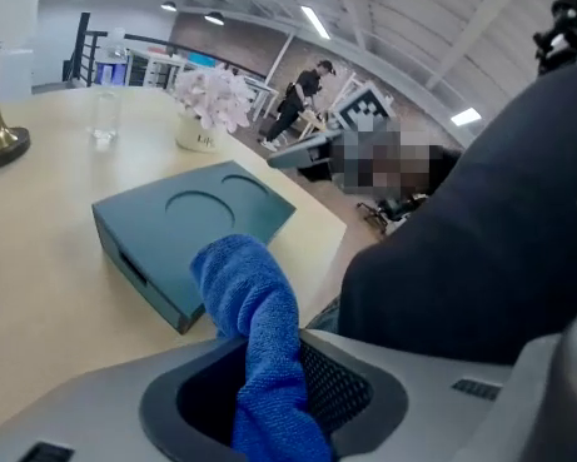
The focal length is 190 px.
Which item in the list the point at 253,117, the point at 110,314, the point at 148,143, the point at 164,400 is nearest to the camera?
the point at 164,400

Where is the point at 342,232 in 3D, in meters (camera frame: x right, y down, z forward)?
(0.147, 0.003, 0.514)

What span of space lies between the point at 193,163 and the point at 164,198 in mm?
237

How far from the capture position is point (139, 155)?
1.001 ft

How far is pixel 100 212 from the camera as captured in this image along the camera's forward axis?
13.1cm

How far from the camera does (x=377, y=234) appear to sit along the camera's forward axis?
9.894ft

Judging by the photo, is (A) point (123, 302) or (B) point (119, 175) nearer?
(A) point (123, 302)

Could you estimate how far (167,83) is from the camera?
2414 millimetres

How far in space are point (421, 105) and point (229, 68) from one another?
437.1 cm

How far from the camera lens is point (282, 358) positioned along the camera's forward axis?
79 millimetres

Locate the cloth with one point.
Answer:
[254,298]

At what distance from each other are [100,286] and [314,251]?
1.171 feet

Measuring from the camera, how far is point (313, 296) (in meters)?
0.30

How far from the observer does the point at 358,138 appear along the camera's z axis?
9.14 inches

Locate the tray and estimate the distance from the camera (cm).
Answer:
(195, 215), 19.6 cm

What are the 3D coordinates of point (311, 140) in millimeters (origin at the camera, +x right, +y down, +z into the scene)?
(36, -138, 277)

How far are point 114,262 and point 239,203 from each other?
0.17 metres

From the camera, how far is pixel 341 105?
0.22 meters

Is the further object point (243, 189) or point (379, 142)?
point (243, 189)
